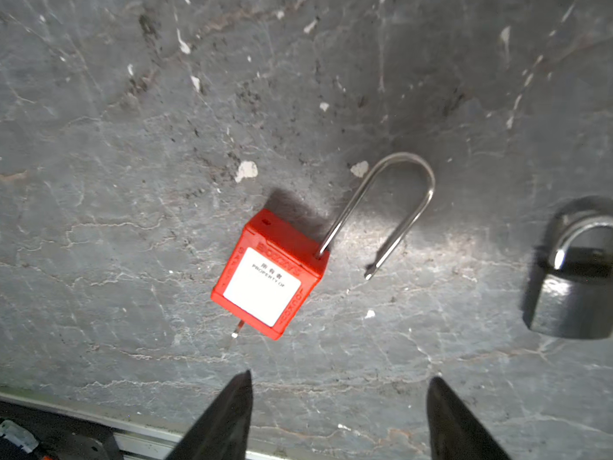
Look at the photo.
Someone behind the camera has a finger on the steel shackle at [431, 184]. Should I tell them to slide it right or left to reach the black padlock at [581, 291]?
A) left B) right
B
In a frame centered on the black padlock at [581, 291] with image x pointing right, is the x coordinate of the steel shackle at [431, 184] positive or negative?
A) negative B) positive
A
